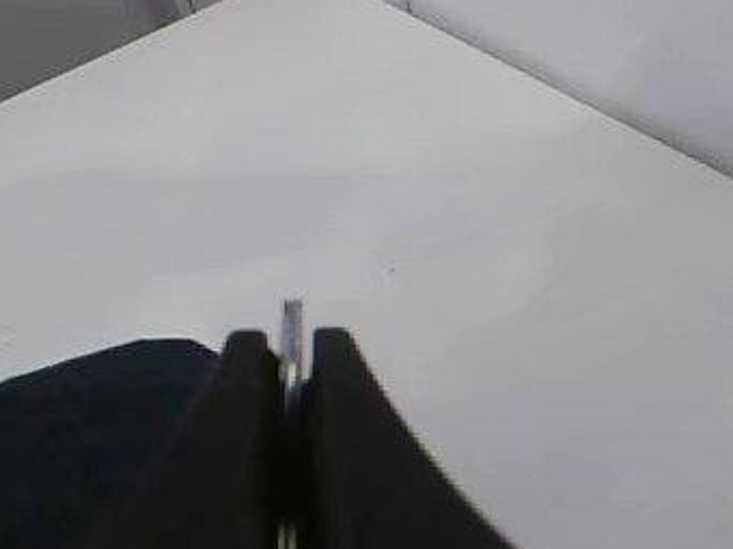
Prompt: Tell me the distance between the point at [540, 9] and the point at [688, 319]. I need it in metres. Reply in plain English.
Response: The straight-line distance between the point at [540, 9] and the point at [688, 319] is 0.203 m.

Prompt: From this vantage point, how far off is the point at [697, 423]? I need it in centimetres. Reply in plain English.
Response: Measured from the camera, the point at [697, 423] is 39.6 cm away.

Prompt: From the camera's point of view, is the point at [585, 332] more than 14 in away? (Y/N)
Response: Y

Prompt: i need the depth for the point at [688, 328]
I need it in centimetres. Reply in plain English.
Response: Seen from the camera, the point at [688, 328] lies at a depth of 42.9 cm.

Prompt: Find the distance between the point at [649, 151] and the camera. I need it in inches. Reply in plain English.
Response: From where the picture was taken, the point at [649, 151] is about 20.3 in away.

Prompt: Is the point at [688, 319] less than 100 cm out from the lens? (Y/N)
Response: Y

